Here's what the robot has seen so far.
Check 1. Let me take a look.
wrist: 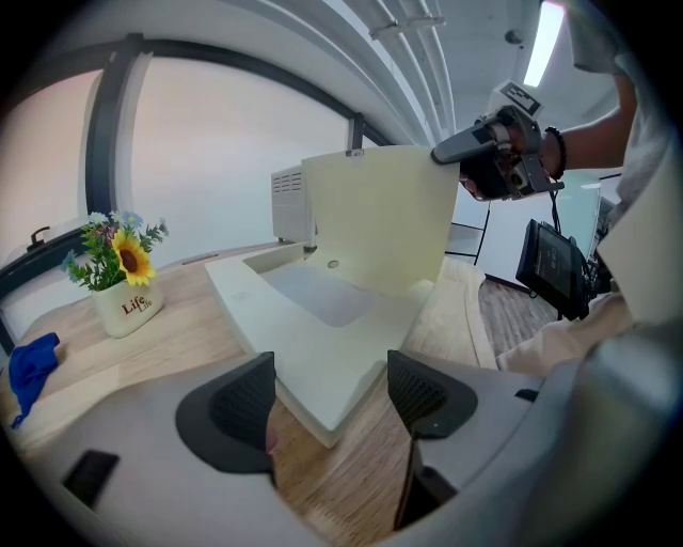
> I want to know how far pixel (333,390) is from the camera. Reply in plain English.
7.9 cm or so.
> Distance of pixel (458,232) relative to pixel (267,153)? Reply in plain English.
Roughly 268.2 cm in a straight line.
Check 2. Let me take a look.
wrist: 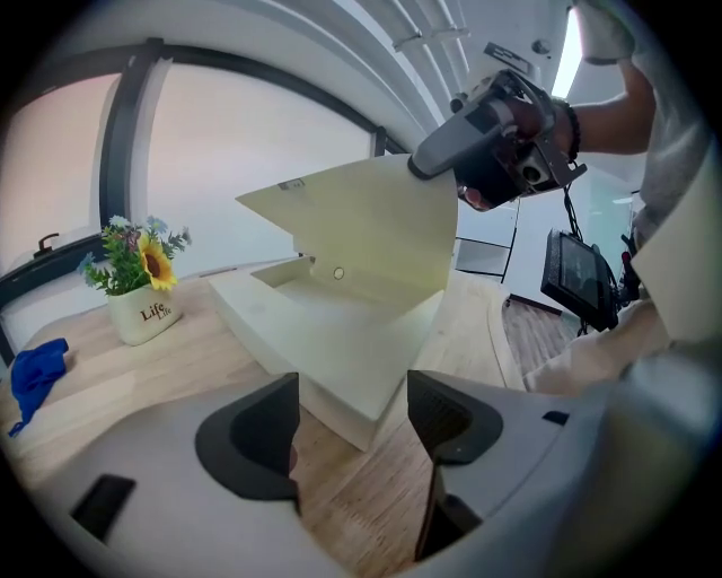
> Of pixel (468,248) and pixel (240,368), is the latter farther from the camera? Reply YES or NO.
NO.
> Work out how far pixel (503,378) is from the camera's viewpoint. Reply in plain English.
That's 15.5 cm.
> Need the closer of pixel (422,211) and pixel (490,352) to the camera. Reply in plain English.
Pixel (422,211) is the nearer one.
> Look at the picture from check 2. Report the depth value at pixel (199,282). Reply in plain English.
Somewhere near 35.7 cm.
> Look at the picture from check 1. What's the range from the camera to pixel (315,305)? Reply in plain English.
The camera is 18.7 cm from pixel (315,305).
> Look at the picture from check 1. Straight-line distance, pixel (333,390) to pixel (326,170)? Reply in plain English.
Straight line: 33.2 cm.
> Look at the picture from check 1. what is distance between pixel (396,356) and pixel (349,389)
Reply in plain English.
Estimated: 3.3 cm.
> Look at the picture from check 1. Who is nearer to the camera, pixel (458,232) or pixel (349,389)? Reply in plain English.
Pixel (349,389), I think.
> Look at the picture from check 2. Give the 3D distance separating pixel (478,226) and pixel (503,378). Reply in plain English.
About 233.3 cm, straight-line.
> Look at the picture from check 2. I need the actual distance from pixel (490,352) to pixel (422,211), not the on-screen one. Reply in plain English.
21.8 cm or so.
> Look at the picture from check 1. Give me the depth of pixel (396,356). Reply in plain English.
About 7.9 cm.
